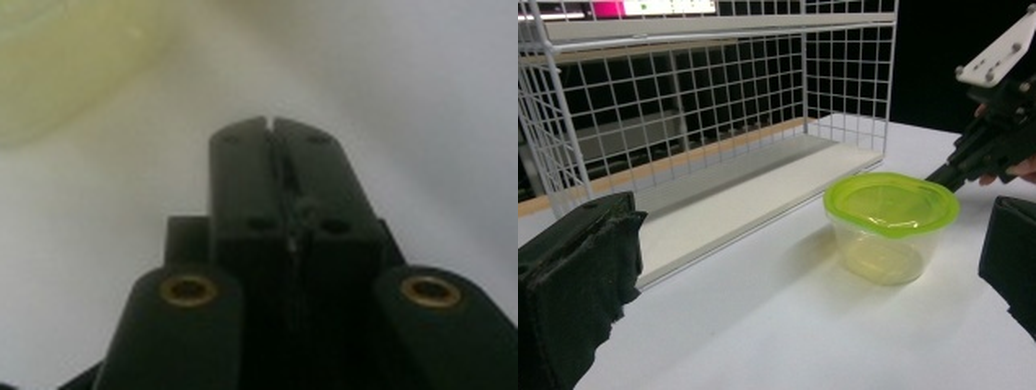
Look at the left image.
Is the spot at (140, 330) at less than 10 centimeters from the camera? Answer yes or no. yes
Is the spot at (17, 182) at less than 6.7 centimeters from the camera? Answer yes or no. no
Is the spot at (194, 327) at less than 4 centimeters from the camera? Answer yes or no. no
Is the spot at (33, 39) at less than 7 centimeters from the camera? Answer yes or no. no
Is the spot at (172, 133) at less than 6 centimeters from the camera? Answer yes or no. no
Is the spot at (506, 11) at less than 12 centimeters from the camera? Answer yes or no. no
